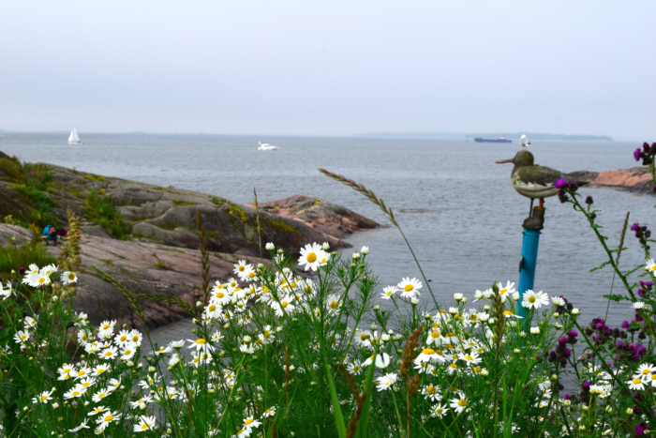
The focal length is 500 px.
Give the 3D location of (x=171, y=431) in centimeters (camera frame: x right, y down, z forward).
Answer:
(-96, 130, 307)

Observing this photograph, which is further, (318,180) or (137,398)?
(318,180)

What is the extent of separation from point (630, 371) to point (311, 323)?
2.06 m

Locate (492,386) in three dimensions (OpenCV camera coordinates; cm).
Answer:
(91, 92, 278)

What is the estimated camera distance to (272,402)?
10.3 ft

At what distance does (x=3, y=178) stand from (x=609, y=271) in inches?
828

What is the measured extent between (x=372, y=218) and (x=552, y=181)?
25826 millimetres

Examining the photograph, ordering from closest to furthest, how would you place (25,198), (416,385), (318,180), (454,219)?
(416,385) < (25,198) < (454,219) < (318,180)

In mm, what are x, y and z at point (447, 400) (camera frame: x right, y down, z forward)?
(658, 996, 2775)

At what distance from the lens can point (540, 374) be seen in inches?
127

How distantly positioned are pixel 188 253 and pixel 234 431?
39.6 feet

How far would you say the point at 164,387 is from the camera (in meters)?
2.47

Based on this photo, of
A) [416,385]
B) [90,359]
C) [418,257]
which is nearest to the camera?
[416,385]

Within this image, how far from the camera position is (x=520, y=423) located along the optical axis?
9.73ft

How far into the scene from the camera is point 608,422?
3580 millimetres

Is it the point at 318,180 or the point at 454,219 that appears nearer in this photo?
the point at 454,219

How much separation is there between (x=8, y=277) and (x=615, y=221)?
34.0 meters

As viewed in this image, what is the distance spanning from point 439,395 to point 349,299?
0.95 metres

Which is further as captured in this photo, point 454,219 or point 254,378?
point 454,219

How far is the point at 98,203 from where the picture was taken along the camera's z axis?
17.1 m

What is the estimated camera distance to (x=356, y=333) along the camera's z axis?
350 cm

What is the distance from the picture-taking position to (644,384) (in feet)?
10.2

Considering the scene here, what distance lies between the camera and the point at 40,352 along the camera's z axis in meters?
3.87
